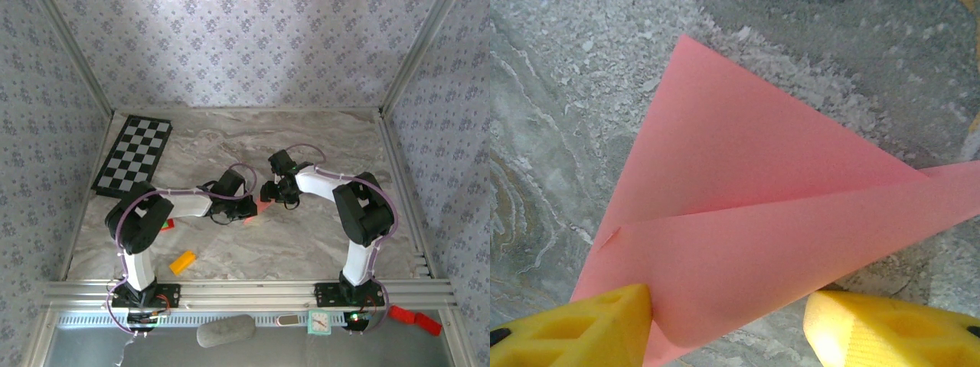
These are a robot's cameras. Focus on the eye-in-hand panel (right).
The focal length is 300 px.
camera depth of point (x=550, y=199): 4.1 inches
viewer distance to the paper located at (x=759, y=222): 3.2 inches
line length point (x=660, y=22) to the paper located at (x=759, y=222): 2.4 inches
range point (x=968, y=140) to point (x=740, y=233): 2.3 inches
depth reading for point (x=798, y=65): 2.9 inches
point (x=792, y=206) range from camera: 3.1 inches
